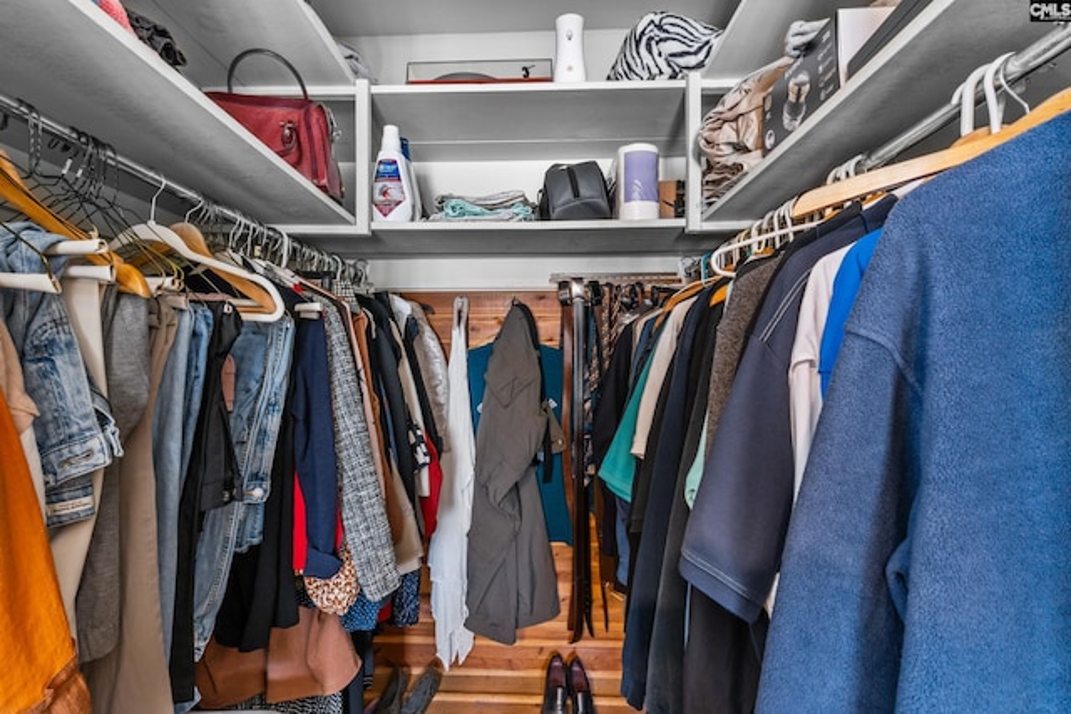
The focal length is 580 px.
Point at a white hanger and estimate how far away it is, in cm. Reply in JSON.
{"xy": [208, 261], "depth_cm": 79.1}
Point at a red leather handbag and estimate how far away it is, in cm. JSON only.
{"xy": [288, 126], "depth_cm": 110.9}
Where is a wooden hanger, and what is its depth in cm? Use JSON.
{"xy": [929, 163], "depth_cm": 61.0}
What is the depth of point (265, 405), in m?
0.835
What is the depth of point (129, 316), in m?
0.665
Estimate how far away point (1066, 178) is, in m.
0.452
